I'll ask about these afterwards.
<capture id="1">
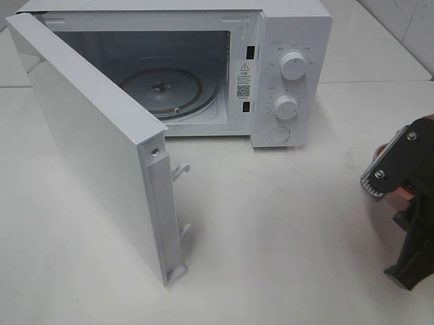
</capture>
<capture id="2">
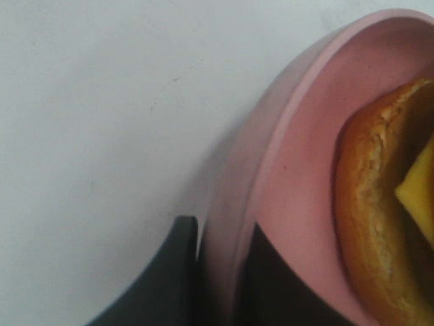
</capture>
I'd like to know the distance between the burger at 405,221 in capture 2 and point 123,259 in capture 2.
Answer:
13.9cm
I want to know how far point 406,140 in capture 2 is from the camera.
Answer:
14.5cm
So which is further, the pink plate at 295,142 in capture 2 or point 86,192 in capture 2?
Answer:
Point 86,192 in capture 2
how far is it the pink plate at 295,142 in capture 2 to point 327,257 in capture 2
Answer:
4.2cm
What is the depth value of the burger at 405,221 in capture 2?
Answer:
14.1cm
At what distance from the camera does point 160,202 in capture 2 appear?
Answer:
23.3cm
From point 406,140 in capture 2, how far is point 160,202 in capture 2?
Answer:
13.3cm
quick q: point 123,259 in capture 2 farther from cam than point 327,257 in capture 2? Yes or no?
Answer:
Yes
